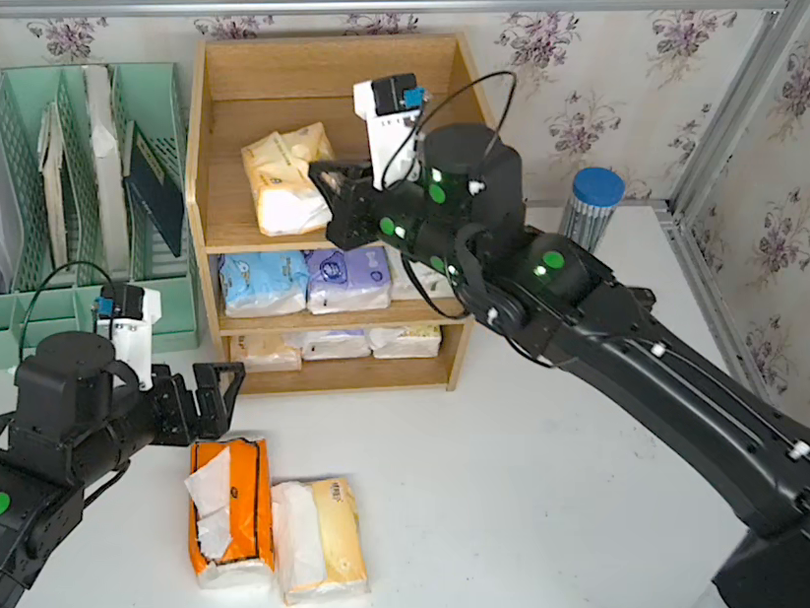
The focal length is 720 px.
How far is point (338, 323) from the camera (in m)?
0.870
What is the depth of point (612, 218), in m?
1.001
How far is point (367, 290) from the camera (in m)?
0.843
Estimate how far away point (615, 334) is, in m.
0.491
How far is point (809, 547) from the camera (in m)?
0.409
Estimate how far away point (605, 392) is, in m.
0.518
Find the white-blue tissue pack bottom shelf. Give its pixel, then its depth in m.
(339, 343), 0.979 m
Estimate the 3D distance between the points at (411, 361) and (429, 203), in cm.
50.5
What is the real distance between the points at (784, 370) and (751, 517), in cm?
70.2
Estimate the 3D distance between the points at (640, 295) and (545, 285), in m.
0.653
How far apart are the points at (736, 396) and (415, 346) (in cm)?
54.0
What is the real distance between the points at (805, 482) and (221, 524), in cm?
56.6
